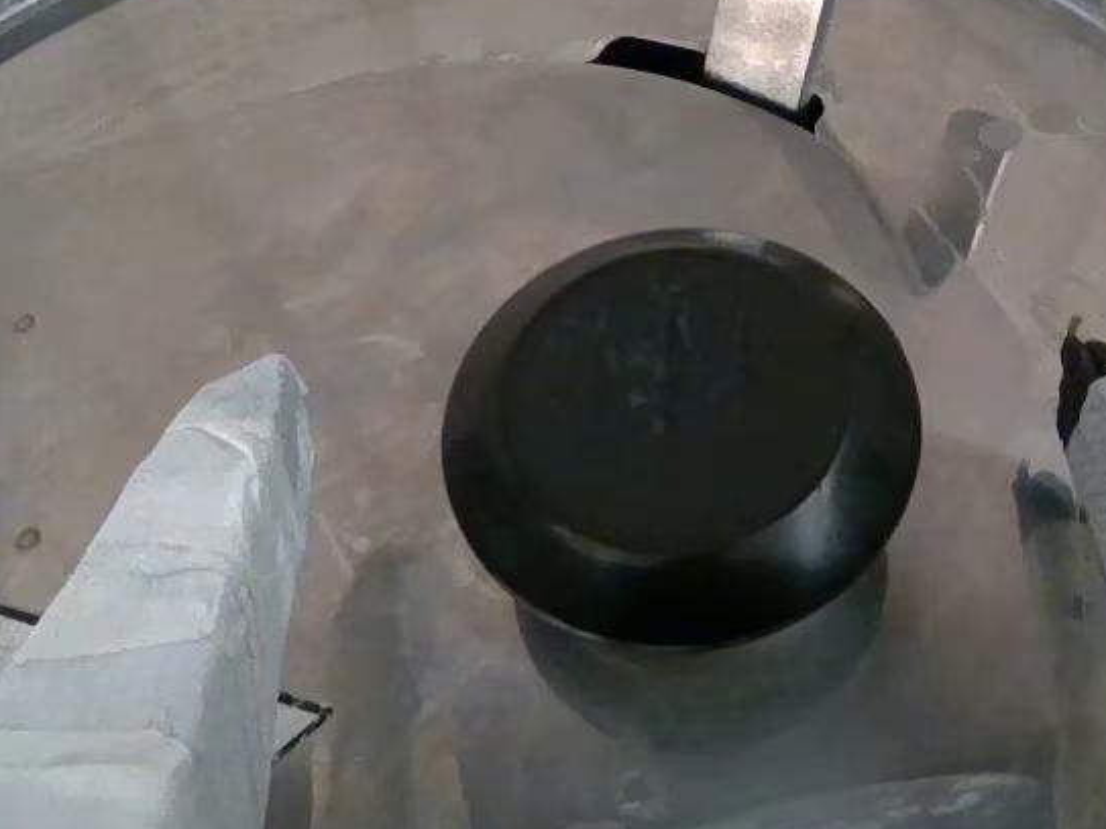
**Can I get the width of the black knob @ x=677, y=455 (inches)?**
Looks like 1.8 inches.

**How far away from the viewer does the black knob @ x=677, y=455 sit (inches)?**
Roughly 4.8 inches from the viewpoint.

